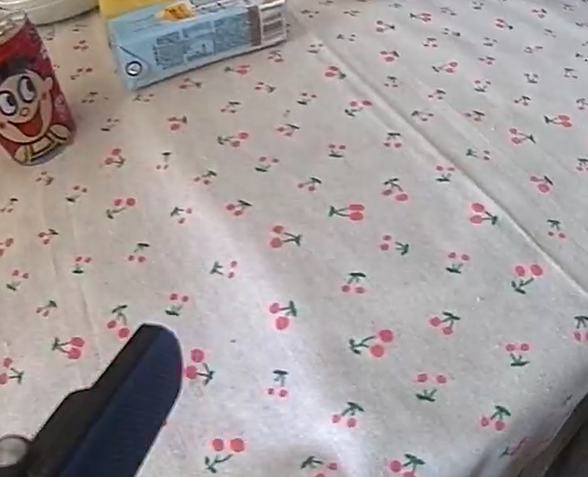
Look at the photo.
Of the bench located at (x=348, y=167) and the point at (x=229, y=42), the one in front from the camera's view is the bench located at (x=348, y=167).
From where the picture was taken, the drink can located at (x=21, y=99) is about 296 mm away.
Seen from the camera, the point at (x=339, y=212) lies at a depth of 277 mm.
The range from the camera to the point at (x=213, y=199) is 288 mm.
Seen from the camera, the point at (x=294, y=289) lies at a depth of 249 mm.
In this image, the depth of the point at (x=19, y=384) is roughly 236 mm.
